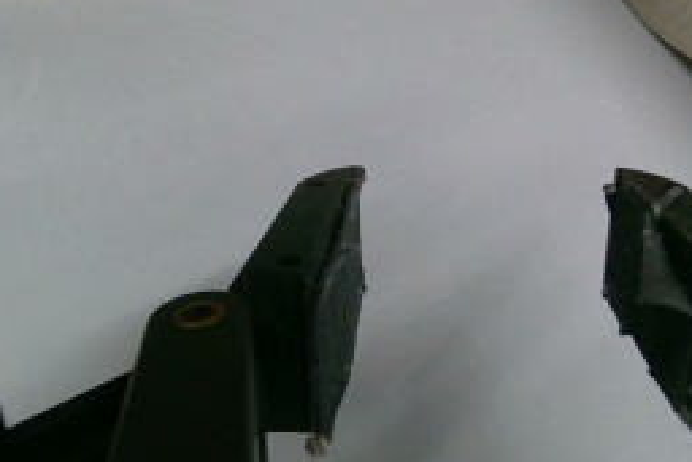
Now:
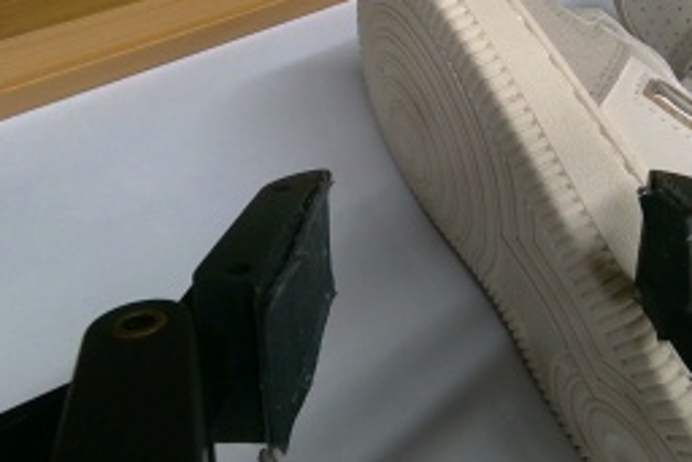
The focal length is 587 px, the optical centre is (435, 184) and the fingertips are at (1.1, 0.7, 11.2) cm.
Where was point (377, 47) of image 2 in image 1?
out of view
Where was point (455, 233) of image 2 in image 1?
[691, 32]
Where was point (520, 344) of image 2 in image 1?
out of view
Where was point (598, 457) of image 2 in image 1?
out of view
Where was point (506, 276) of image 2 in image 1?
out of view
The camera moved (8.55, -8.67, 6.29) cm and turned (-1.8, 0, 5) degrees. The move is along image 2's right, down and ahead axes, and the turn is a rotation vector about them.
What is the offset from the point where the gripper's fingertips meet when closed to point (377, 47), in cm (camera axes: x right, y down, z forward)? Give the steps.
In image 1: out of view, so can't triangulate
Depth by eye ≈ 16.5 cm
Right of the camera = (x − centre x) × depth ÷ focal length = (377 − 435) × 16.5 ÷ 587 = -1.6 cm
Down from the camera = (y − centre y) × depth ÷ focal length = (47 − 184) × 16.5 ÷ 587 = -3.9 cm
From the fingertips = (right, down, depth) − fingertips = (-1.6, -3.9, 16.5) − (1.1, 0.7, 11.2) = (-2.7, -4.6, 5.3) cm
Between the fingers? no
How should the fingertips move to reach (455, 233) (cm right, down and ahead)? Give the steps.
In image 1: (691, 32)
Lens distortion: small
With the camera's turn undone = (691, 32) rotated by (1.8, 0, -5) degrees = (678, -10)
Shift in y = -10 − 233 = -243 px
Pixels from centre = -10 − 184 = -194 px
Depth = (focal length × move down − pixels from centre × move ahead) ÷ shift = (587 × (-8.67) − (-194) × 6.29) ÷ (-243) = (-5089.29 − (-1220.26)) ÷ (-243) = -3869.03 ÷ (-243) = 15.9 cm
Right of the camera = (x − centre x) × depth ÷ focal length = (455 − 435) × 15.9 ÷ 587 = 0.5 cm
Down from the camera = (y − centre y) × depth ÷ focal length = (233 − 184) × 15.9 ÷ 587 = 1.3 cm
From the fingertips = (right, down, depth) − fingertips = (0.5, 1.3, 15.9) − (1.1, 0.7, 11.2) = (-0.6, 0.6, 4.7) cm
Between the fingers? no
